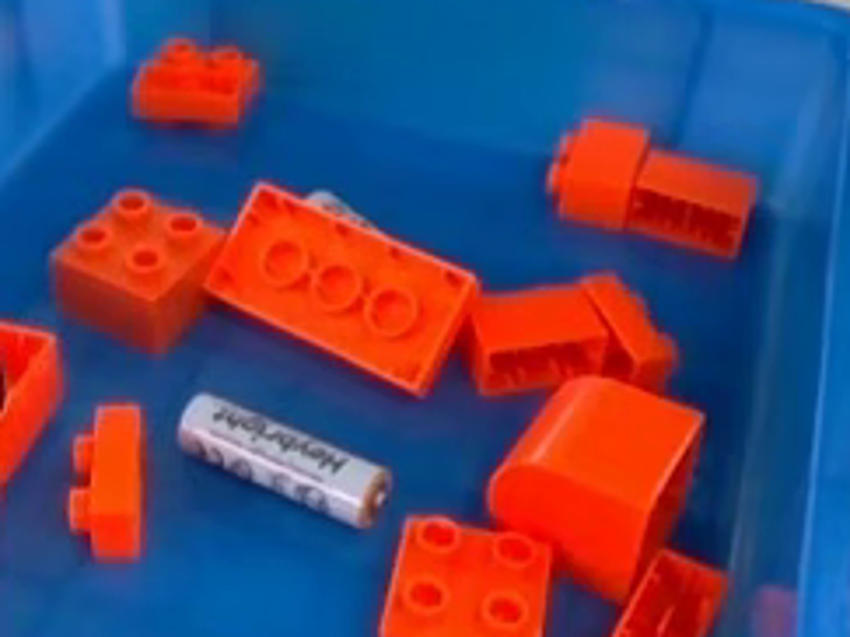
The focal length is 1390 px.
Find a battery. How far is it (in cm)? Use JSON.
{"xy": [222, 432], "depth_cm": 28.1}
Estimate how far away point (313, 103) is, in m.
0.396
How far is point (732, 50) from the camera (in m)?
0.355
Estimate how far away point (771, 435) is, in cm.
28.3
